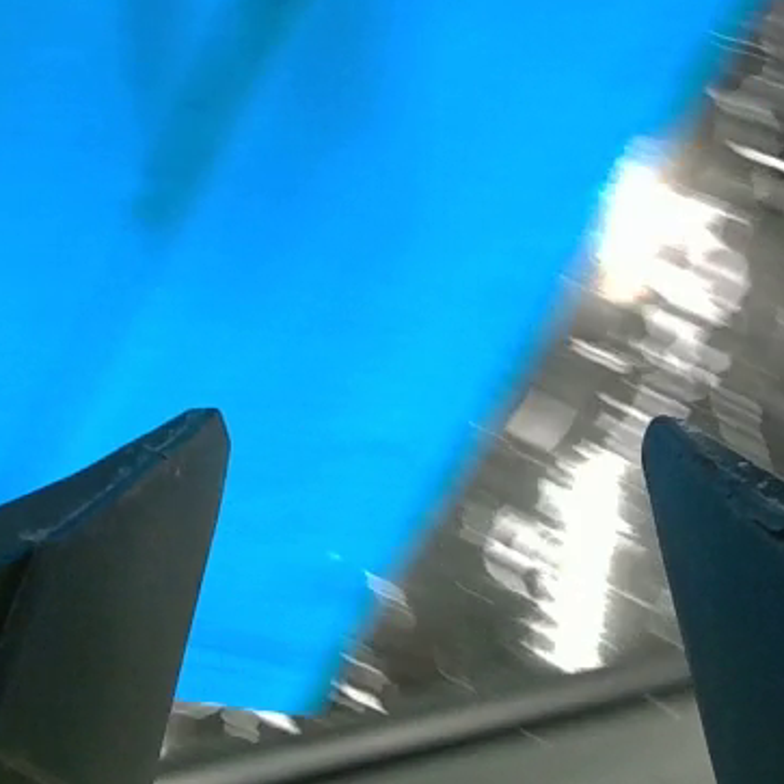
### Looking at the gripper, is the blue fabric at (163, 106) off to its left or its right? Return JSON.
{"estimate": "left"}

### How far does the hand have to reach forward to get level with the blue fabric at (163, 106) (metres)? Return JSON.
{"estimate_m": 0.089}

